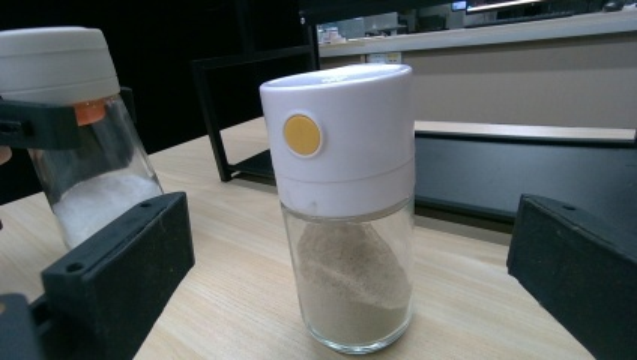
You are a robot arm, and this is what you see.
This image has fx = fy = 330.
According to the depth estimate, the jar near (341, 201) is 12 centimeters from the camera.
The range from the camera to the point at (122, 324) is 6 centimeters.
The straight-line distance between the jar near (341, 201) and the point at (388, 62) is 161 centimeters.
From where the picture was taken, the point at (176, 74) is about 136 centimeters away.
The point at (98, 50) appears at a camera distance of 18 centimeters.
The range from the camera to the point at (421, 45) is 145 centimeters.
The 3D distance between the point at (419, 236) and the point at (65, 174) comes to 23 centimeters.
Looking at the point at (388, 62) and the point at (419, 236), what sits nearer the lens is the point at (419, 236).
